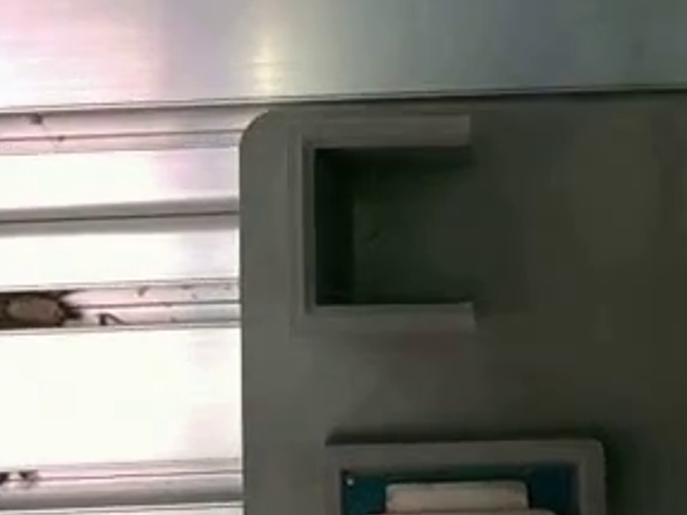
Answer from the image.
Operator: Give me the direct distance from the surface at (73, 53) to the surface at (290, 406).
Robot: 92 millimetres.
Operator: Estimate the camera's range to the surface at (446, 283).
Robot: 204 millimetres.
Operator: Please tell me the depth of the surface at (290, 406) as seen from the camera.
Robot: 206 millimetres.
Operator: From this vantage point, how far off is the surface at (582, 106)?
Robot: 204 millimetres.
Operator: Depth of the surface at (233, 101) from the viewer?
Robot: 213 millimetres.
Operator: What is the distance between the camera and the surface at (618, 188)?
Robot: 202 millimetres.
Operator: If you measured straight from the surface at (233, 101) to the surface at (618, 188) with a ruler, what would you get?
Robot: 87 millimetres.
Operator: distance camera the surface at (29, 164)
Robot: 217 millimetres.
